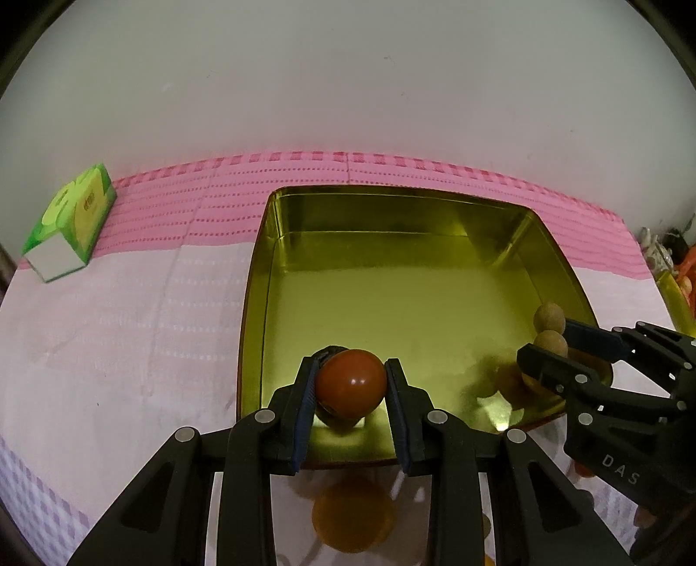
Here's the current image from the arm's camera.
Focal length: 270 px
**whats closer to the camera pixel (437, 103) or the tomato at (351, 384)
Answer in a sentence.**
Of pixel (437, 103) and the tomato at (351, 384), nearest the camera position is the tomato at (351, 384).

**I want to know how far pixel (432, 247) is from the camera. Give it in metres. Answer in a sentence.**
Pixel (432, 247) sits 0.224 metres from the camera.

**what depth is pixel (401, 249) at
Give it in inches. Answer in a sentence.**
The distance from the camera to pixel (401, 249) is 8.6 inches.

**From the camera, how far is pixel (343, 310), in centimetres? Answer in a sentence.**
Measured from the camera, pixel (343, 310) is 18.2 centimetres away.

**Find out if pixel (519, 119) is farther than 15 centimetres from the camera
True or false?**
True

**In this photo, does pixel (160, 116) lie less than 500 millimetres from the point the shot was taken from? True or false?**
True

